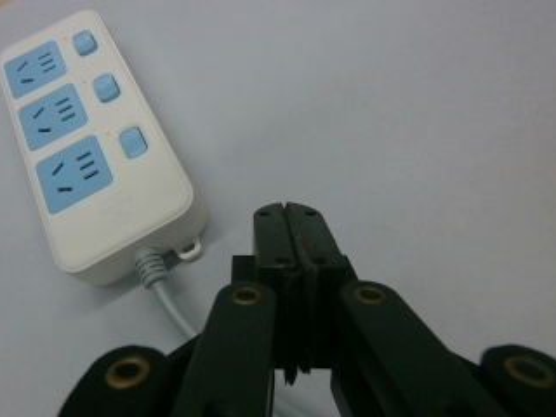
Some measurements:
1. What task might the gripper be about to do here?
Possibly pressing a power strip switch
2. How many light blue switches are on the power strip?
There are three light blue switches.
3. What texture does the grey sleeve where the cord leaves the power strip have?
Ribbed
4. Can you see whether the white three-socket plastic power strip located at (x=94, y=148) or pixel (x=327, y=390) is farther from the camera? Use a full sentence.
From the camera's viewpoint, the farther of the white three-socket plastic power strip located at (x=94, y=148) and pixel (x=327, y=390) is the white three-socket plastic power strip located at (x=94, y=148).
